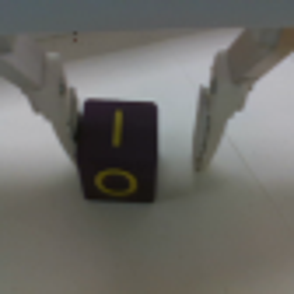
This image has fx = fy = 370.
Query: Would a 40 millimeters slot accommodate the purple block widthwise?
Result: yep
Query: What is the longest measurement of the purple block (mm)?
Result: 44 millimeters
